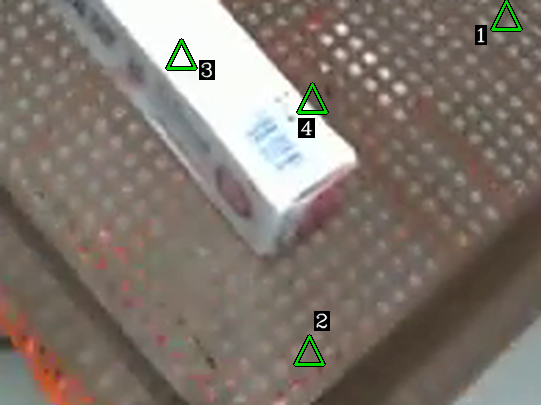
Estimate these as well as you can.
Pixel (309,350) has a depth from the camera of 16.6 in.
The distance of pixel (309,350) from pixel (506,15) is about 8.6 in.
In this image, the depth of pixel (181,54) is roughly 15.9 in.
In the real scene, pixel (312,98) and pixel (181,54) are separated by 3.5 in, point to point.
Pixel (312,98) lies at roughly 18.3 in from the camera.
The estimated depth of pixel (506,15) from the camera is 19.7 in.
